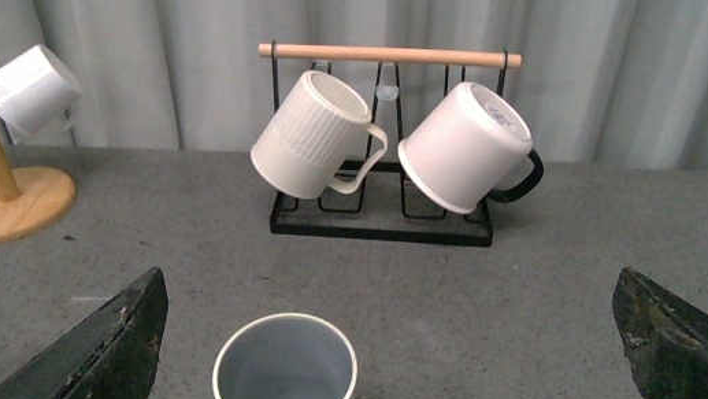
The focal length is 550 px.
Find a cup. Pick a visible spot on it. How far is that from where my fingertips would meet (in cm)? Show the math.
Where the fingertips would meet: at (378, 282), depth: about 10.0 cm
Cup: at (323, 118), depth: about 47.1 cm
Ahead = object depth - fingertip depth = 47.1 - 10.0 = 37.1 cm
Right of the fingertips: about -1.8 cm
Down from the fingertips: about -5.8 cm
Total distance = sqrt(ahead^2 + right^2 + down^2) = sqrt(37.1^2 + (-1.8)^2 + (-5.8)^2) = 37.6 cm
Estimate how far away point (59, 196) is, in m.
0.596
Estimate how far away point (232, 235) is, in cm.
55.4
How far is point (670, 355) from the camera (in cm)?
8.3
